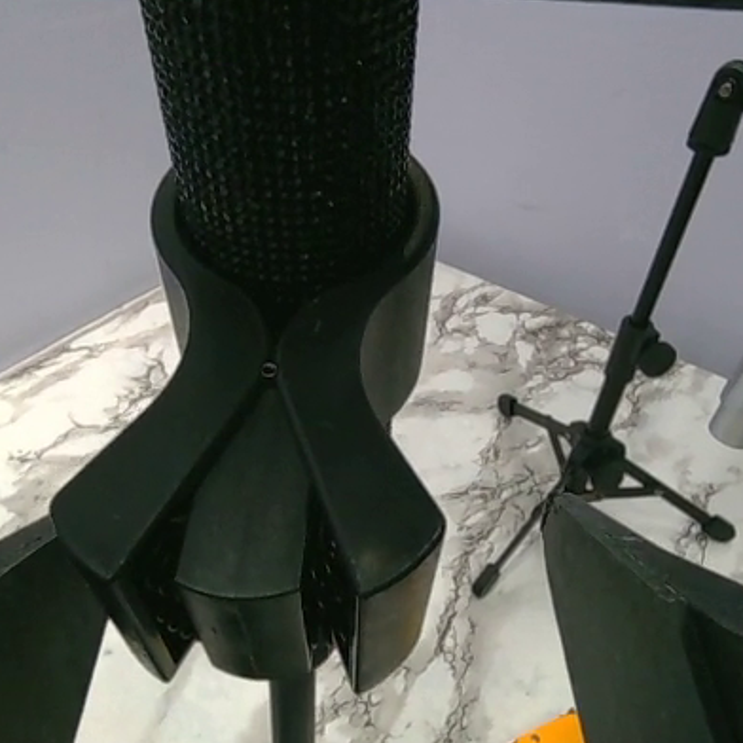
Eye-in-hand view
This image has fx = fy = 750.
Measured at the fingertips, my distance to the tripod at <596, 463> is 37 cm.
